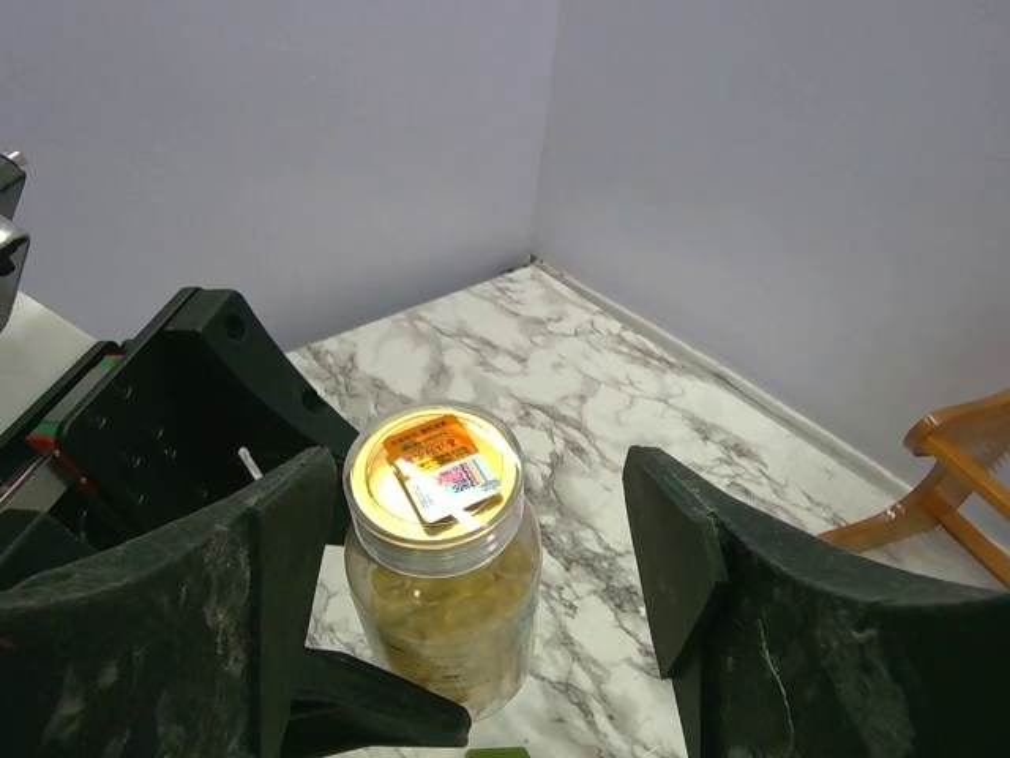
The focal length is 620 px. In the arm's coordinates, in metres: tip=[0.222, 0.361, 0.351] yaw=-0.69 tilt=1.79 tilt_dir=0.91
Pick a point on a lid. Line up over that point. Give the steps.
Lid: at (433, 472)
Where the gripper would land: (479, 458)
Error right in the image ≈ -0.010 m
Error up in the image ≈ -0.012 m
Image right, in the arm's axes = (cos(yaw), sin(yaw)) = (cos(-0.69), sin(-0.69)) = (0.771, -0.637)
Image up, in the arm's axes = (-sin(yaw), cos(yaw)) = (0.637, 0.771)
Move = error right × image right + error up × image up = -0.010 × (0.771, -0.637) + (-0.012) × (0.637, 0.771) = (-0.015, -0.003) m
New position = tip + move = (0.222, 0.361) + (-0.015, -0.003) = (0.207, 0.358) m
Length of the move = √((-0.015)² + (-0.003)²) = 0.015 m
Lined up already (within 0.02 m)? 0.015 < 0.02, so yes
